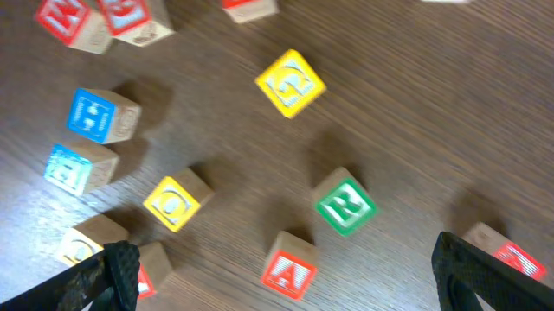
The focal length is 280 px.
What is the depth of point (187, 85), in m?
0.212
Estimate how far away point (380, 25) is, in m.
0.189
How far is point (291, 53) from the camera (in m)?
0.169
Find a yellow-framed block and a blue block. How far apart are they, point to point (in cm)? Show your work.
Yellow-framed block: at (291, 85), depth ≈ 17.2 cm
Blue block: at (93, 111), depth ≈ 19.0 cm
Gap in the image plane ≈ 13.5 cm
Depth gap = 19.0 − 17.2 = 1.8 cm
Straight-line distance = √(gap in the image plane² + depth gap²) = √(13.5² + 1.8²) = 13.6 cm
